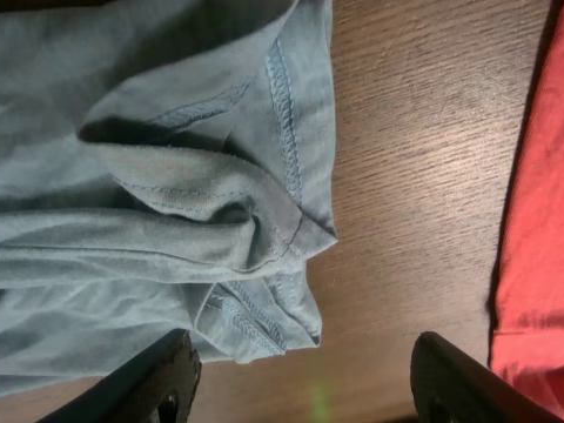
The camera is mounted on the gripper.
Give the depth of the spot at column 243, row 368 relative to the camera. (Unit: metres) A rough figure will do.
0.24 m.
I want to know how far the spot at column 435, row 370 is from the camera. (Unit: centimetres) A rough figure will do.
8 cm.
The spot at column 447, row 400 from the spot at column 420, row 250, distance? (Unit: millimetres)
119 mm.
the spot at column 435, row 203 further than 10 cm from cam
Yes.
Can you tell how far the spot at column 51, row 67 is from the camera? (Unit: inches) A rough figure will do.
5 in.
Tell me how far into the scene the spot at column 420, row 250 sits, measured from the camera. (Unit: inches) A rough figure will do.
7 in.
